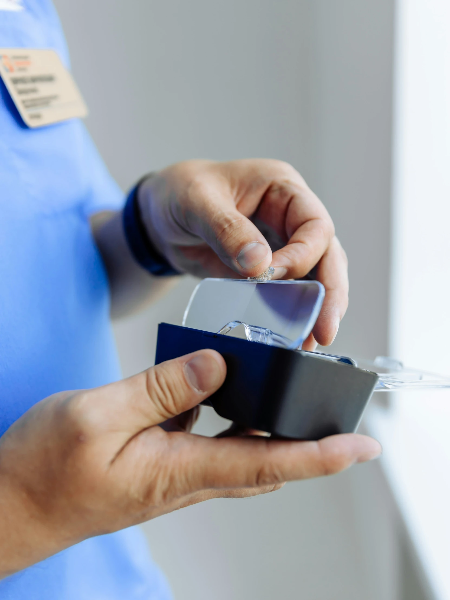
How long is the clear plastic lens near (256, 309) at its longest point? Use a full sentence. The object referred to as the clear plastic lens near (256, 309) is roughly 0.057 m long.
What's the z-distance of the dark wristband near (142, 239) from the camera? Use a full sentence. The depth of the dark wristband near (142, 239) is 0.371 m.
